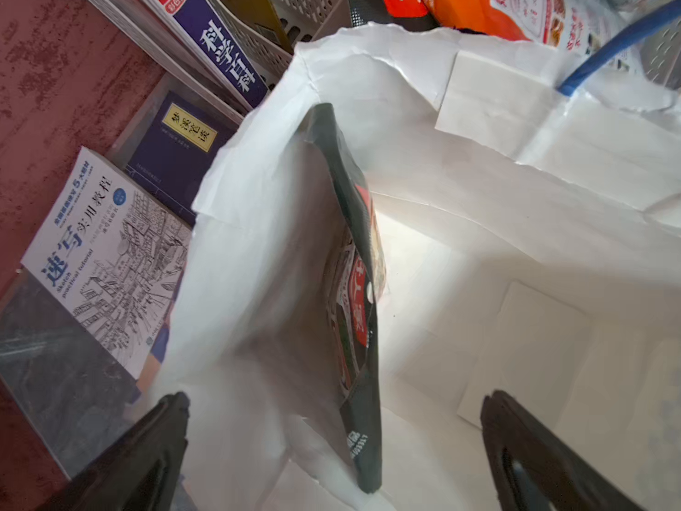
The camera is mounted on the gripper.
Operator: How far ahead of the fingertips is the dark blue book near column 174, row 156, measured along the gripper's pointing direction in m? Reply in plain English.
Robot: Moving straight along its axis, the tool tip reaches the level of the dark blue book near column 174, row 156 after 0.374 metres.
Operator: teleop check: sideways distance from claw to the dark blue book near column 174, row 156 in m? Reply in plain English.
Robot: The sideways correction needed to align the end effector with the dark blue book near column 174, row 156 is 0.227 metres left.
